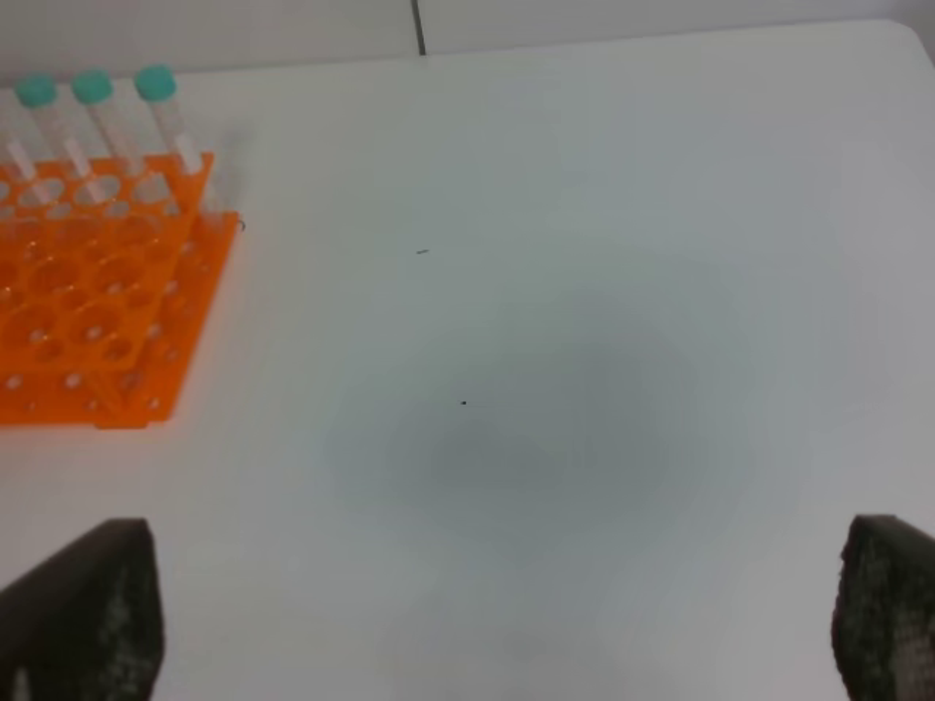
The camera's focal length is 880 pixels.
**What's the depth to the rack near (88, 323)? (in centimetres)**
46.8

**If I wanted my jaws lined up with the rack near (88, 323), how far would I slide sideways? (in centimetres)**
left: 20.2

